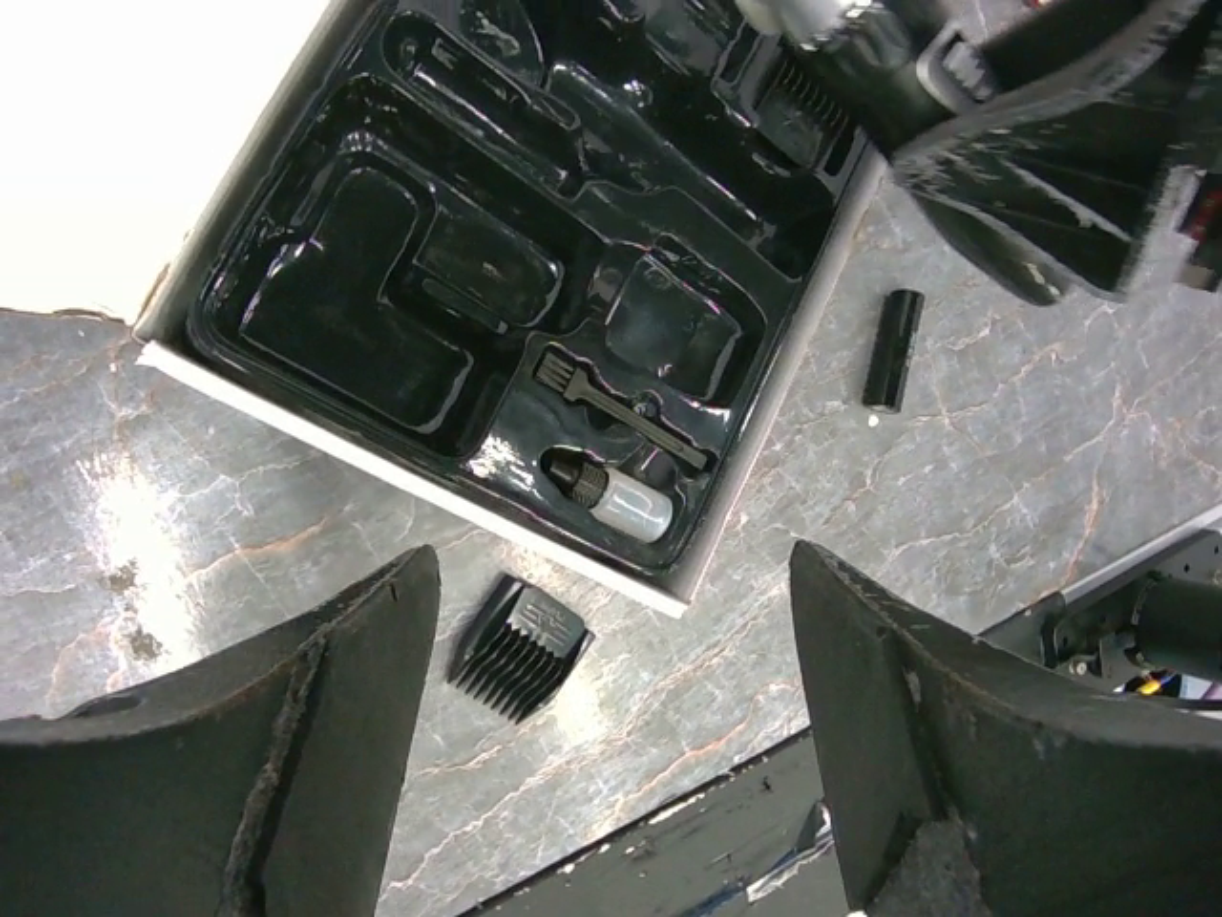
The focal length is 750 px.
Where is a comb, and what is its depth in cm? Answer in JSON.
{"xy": [520, 646], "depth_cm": 31.6}
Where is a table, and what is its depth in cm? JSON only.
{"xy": [1033, 478], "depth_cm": 47.3}
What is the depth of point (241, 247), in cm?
23.1
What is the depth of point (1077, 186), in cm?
20.2
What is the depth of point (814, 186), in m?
0.329
